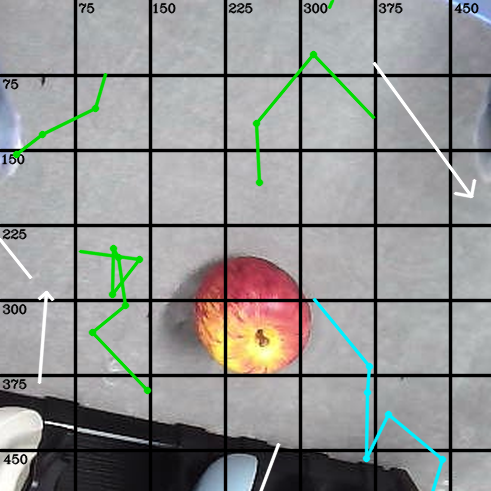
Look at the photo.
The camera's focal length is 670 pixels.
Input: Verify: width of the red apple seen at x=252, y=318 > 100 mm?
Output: no
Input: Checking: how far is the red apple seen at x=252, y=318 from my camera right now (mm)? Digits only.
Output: 400
